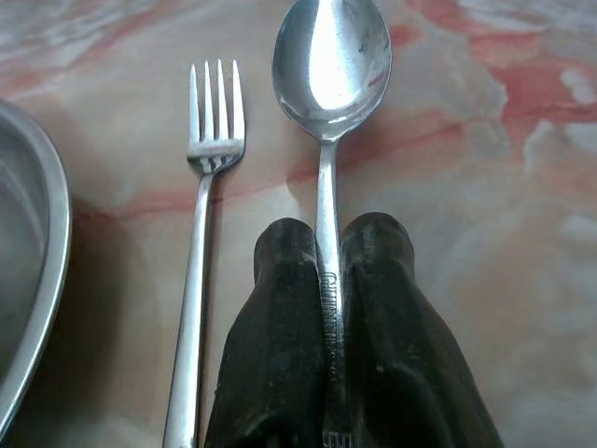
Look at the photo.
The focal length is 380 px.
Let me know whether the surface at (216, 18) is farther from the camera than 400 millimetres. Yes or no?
no

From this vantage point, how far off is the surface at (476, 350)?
about 102 millimetres

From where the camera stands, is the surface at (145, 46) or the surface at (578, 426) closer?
the surface at (578, 426)

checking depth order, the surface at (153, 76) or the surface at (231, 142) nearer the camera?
the surface at (231, 142)

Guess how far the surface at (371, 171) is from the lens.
about 142 millimetres

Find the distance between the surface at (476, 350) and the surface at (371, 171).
about 70 millimetres

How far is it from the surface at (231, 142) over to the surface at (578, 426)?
about 137 millimetres

